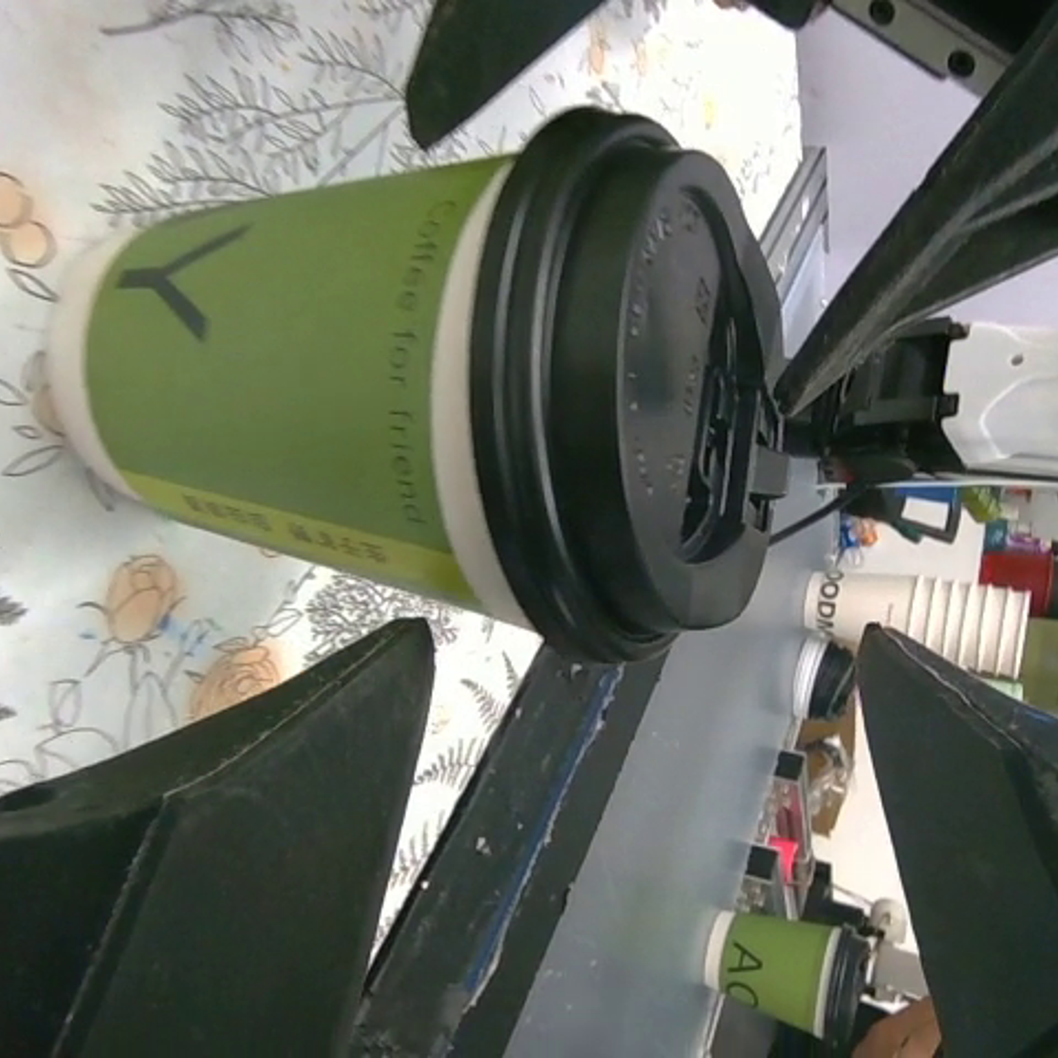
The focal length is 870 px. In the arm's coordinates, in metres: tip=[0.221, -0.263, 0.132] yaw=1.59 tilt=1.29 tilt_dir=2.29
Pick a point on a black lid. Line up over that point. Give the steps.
Black lid: at (629, 314)
Where the gripper would land: (161, 578)
Offset right in the image ≈ -0.026 m, ignoring height (the point only appears right of the landing spot because of the viewpoint)
Offset up in the image ≈ 0.054 m
Image right, in the arm's axes = (cos(yaw), sin(yaw)) = (cos(1.59), sin(1.59)) = (-0.019, 1.000)
Image up, in the arm's axes = (-sin(yaw), cos(yaw)) = (-1.000, -0.019)
Move = offset right × image right + offset up × image up = -0.026 × (-0.019, 1.000) + 0.054 × (-1.000, -0.019) = (-0.054, -0.027) m
Target = tip + move = (0.221, -0.263) + (-0.054, -0.027) = (0.167, -0.290) m
Length of the move = √((-0.054)² + (-0.027)²) = 0.060 m
Lined up before moving (within 0.02 m)? 0.060 ≥ 0.02, so no
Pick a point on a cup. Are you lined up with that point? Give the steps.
Cup: at (466, 384)
Where the gripper would land: (161, 578)
Offset right in the image ≈ -0.035 m, ignoring height (the point only appears right of the landing spot because of the viewpoint)
Offset up in the image ≈ 0.045 m
Image right, in the arm's axes = (cos(yaw), sin(yaw)) = (cos(1.59), sin(1.59)) = (-0.019, 1.000)
Image up, in the arm's axes = (-sin(yaw), cos(yaw)) = (-1.000, -0.019)
Move = offset right × image right + offset up × image up = -0.035 × (-0.019, 1.000) + 0.045 × (-1.000, -0.019) = (-0.044, -0.036) m
Target = tip + move = (0.221, -0.263) + (-0.044, -0.036) = (0.177, -0.299) m
Length of the move = √((-0.044)² + (-0.036)²) = 0.057 m
Lined up (within 0.02 m)? 0.057 ≥ 0.02, so no
